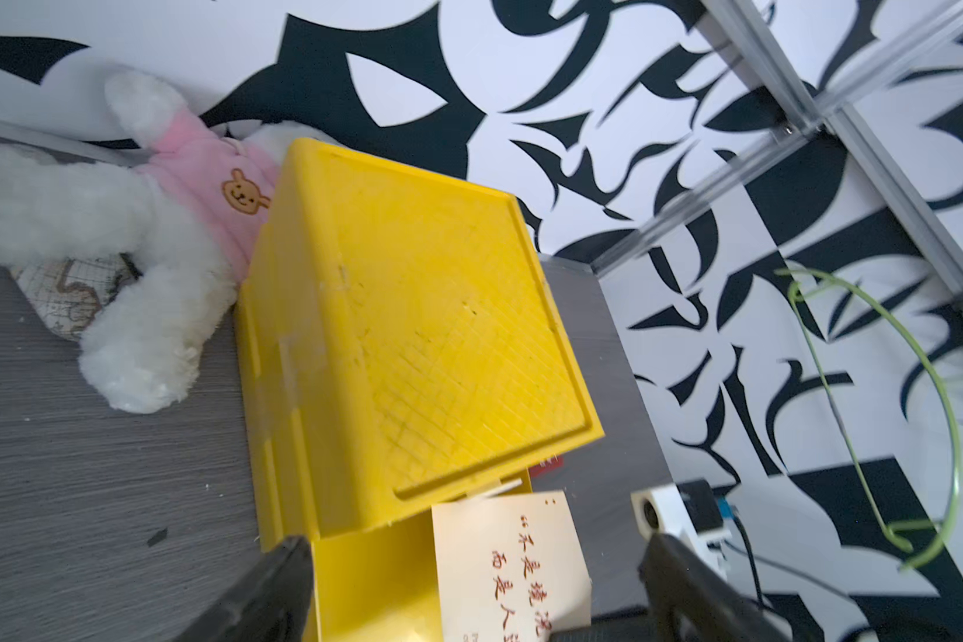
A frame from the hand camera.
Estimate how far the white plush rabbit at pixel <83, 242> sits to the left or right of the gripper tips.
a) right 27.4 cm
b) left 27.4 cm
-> b
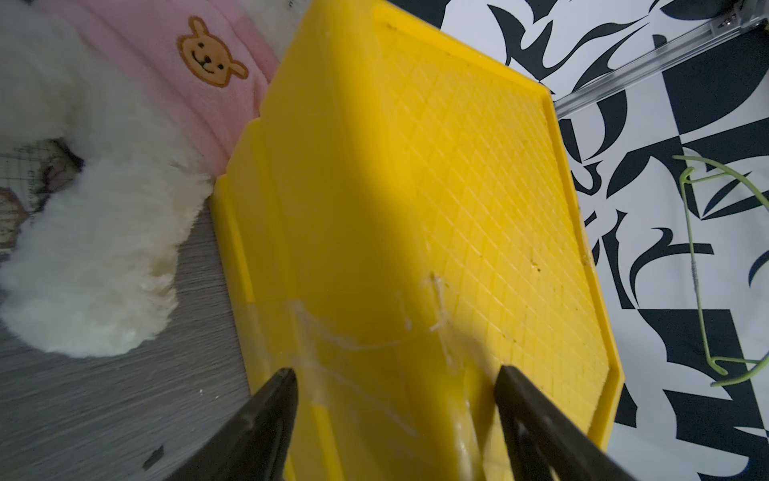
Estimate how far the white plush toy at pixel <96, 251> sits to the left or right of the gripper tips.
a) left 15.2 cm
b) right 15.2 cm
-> a
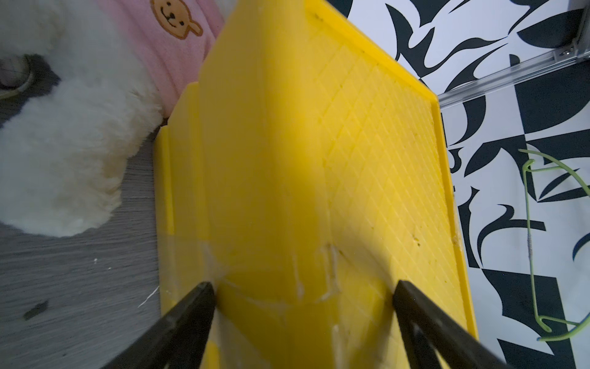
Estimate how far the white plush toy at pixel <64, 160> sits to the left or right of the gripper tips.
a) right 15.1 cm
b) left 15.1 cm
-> b
